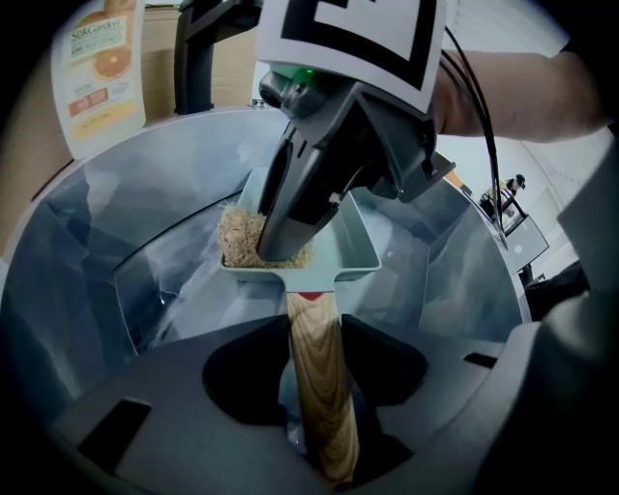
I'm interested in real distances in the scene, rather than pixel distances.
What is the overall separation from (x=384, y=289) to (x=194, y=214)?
0.294 m

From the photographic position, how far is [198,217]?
187mm

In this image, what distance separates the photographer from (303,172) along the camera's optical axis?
0.064m

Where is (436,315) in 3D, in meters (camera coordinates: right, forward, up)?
(0.143, 0.129, -0.081)

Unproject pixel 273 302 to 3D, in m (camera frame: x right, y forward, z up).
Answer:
(-0.040, 0.140, -0.058)

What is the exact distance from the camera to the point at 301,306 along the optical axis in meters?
0.101

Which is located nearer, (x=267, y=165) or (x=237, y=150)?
(x=237, y=150)

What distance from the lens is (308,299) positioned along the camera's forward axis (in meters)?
0.105

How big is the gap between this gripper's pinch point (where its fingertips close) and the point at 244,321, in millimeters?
76

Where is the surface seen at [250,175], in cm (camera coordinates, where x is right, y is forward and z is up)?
(-9.8, 21.0, 11.2)

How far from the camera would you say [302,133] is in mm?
64

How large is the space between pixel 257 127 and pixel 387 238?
275 mm

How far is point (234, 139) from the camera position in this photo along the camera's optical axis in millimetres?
163

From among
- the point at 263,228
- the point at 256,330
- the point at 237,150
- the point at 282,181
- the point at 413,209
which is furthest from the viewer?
the point at 413,209

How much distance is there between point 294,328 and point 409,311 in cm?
15.2

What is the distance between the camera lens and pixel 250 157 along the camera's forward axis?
207 mm

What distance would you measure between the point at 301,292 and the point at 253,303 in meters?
0.061

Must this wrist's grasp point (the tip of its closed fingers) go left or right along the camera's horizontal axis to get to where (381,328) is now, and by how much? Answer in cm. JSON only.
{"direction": "right", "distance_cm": 2.7}

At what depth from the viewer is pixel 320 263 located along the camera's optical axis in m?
0.178

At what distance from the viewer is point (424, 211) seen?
0.739 ft

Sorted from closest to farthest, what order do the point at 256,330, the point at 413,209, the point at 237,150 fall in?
the point at 256,330, the point at 237,150, the point at 413,209

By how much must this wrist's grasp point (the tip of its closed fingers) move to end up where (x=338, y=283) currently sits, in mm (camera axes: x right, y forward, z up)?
(23, 56, 8)

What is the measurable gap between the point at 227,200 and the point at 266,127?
0.136 metres

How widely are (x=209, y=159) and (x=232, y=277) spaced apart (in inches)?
6.23

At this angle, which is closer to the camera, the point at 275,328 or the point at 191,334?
the point at 275,328

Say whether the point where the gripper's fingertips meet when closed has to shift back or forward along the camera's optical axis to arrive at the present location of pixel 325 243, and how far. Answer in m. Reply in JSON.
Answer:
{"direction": "forward", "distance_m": 0.091}

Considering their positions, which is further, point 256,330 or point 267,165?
point 267,165
